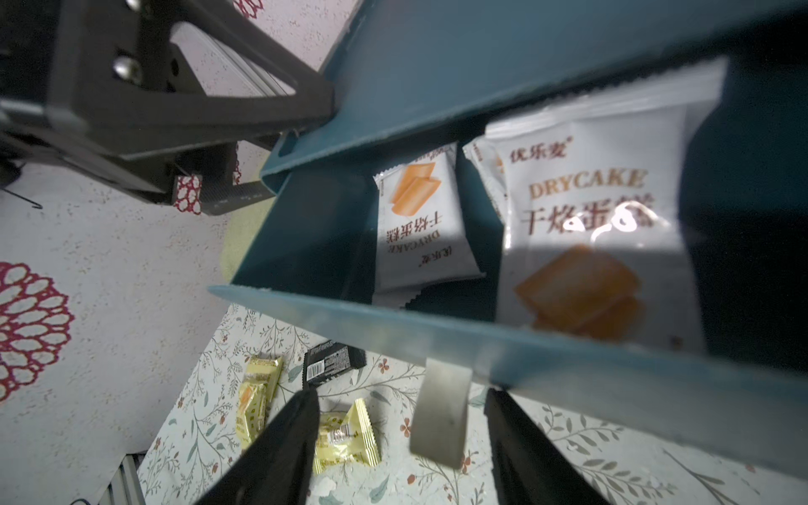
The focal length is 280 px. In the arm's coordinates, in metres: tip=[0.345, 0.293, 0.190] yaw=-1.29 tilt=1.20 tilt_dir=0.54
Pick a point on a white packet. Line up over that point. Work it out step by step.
White packet: pixel (424, 255)
Going straight down, the gripper lands at: (532, 449)
Error right in the picture ≈ 0.009 m (measured parallel to the ground, though from here the point appears left of the landing spot)
Error up in the picture ≈ 0.058 m
Picture right, in the arm's axes = (cos(yaw), sin(yaw)) = (cos(-1.29), sin(-1.29)) = (0.277, -0.961)
Picture up, in the arm's axes = (-sin(yaw), cos(yaw)) = (0.961, 0.277)
Move = error right · picture right + error up · picture up = 0.009 · (0.277, -0.961) + 0.058 · (0.961, 0.277) = (0.058, 0.007) m
Goal = tip + move = (0.345, 0.293) + (0.058, 0.007) = (0.403, 0.300) m
Length of the move = √(0.058² + 0.007²) = 0.058 m
Lined up already (within 0.02 m)? 0.058 ≥ 0.02, so no
